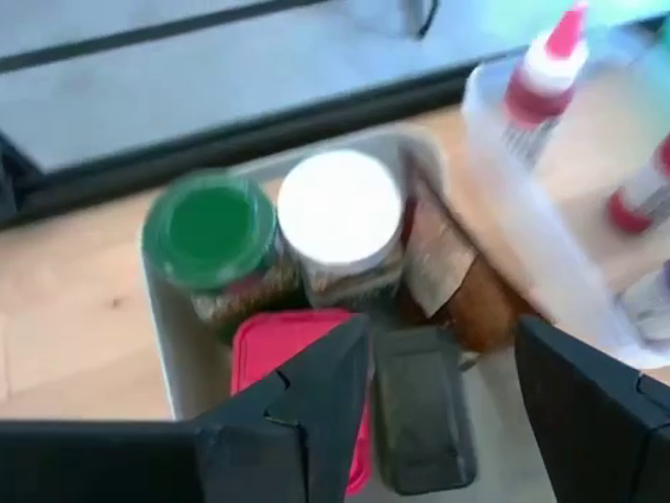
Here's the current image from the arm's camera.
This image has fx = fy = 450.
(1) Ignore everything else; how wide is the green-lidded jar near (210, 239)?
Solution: roughly 4.0 centimeters
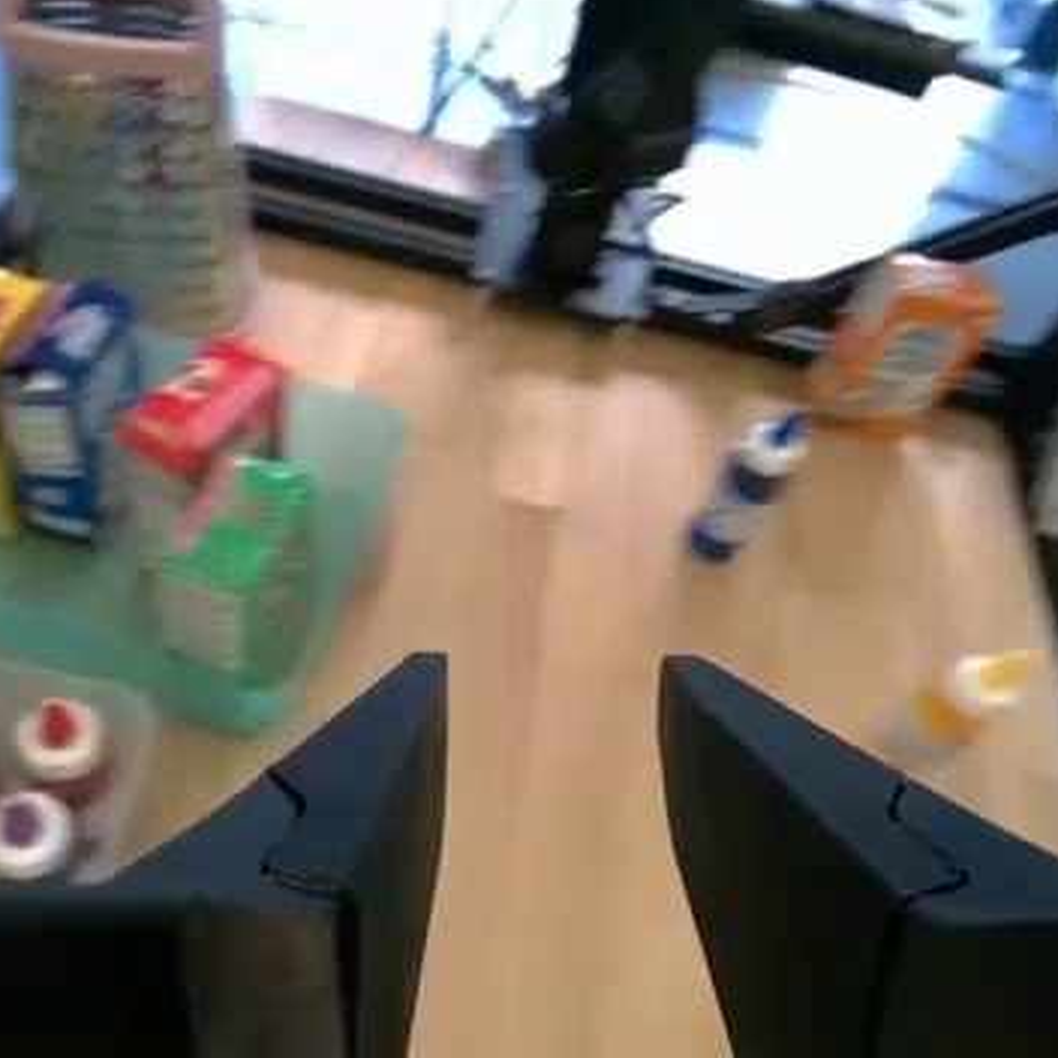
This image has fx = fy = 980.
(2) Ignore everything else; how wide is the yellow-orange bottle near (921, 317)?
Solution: roughly 12.2 centimeters
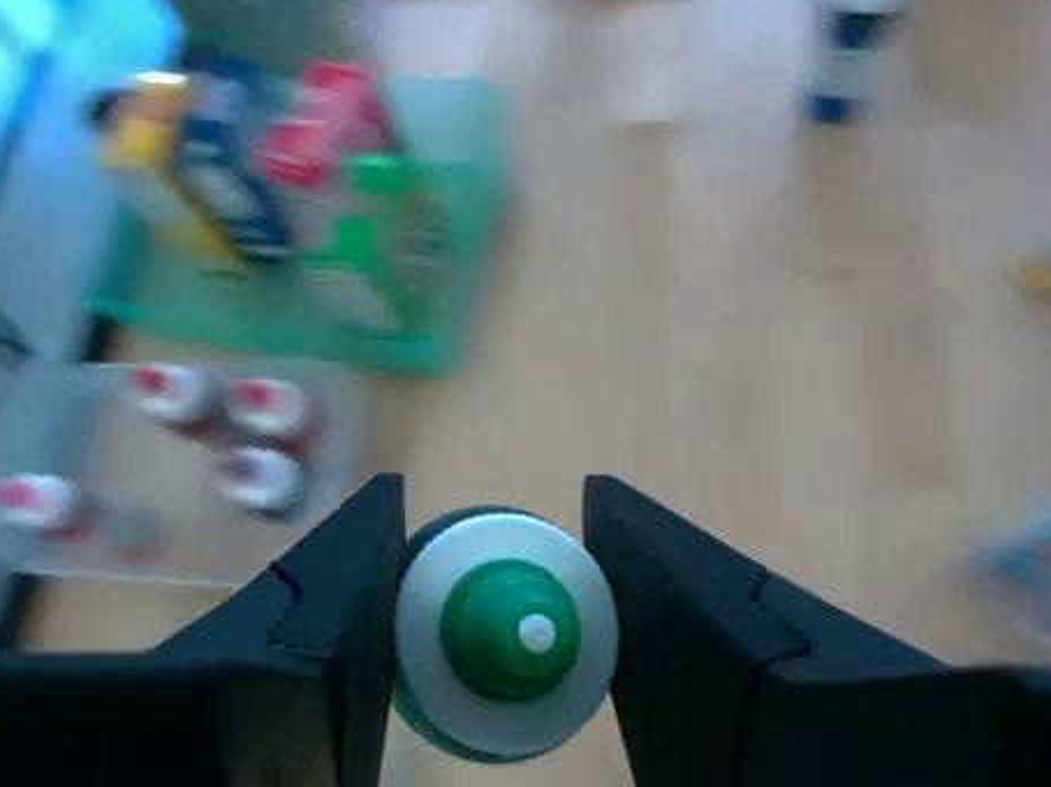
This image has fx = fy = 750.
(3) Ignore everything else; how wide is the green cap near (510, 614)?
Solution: roughly 1.5 centimeters
